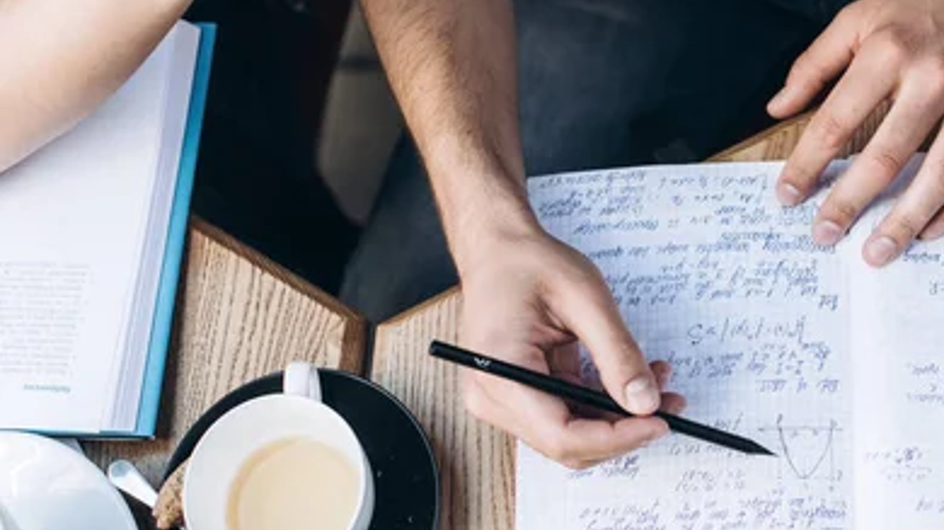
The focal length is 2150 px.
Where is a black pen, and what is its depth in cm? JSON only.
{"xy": [586, 395], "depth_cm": 103.5}
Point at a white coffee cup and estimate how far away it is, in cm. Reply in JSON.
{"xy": [236, 456], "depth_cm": 104.4}
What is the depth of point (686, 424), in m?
1.03
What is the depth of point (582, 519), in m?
1.06
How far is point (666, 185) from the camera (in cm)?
109.4
